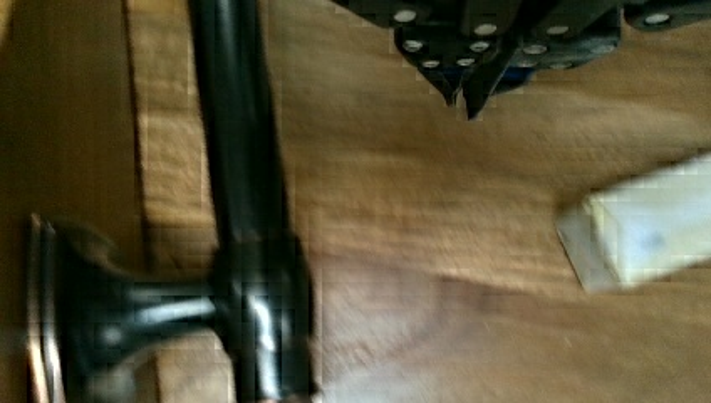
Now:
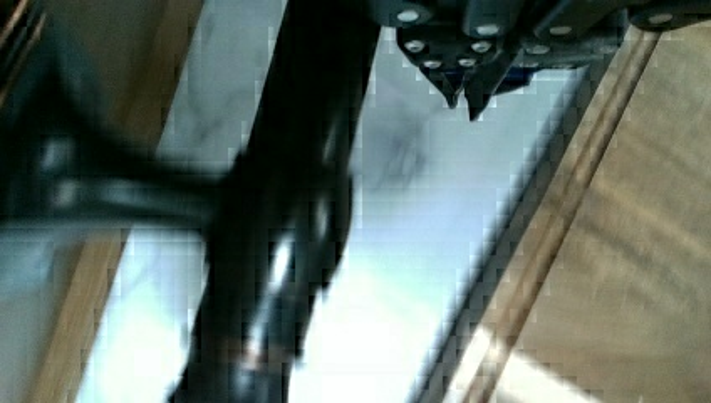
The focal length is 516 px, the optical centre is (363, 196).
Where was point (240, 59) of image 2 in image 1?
out of view
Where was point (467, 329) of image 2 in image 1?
out of view
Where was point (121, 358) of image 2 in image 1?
out of view
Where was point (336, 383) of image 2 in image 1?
out of view
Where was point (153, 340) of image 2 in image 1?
out of view
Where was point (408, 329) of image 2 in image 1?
out of view
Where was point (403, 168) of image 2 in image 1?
out of view
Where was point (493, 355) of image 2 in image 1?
out of view
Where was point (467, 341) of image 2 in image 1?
out of view
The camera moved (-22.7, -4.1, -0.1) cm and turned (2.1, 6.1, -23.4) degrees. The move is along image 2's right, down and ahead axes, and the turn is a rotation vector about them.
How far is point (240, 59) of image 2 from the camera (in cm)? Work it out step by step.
Same point in image 1: out of view, so can't triangulate
Estimated depth ≈ 19.7 cm
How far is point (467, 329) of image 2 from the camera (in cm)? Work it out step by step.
Same point in image 1: out of view, so can't triangulate
Estimated depth ≈ 17.9 cm
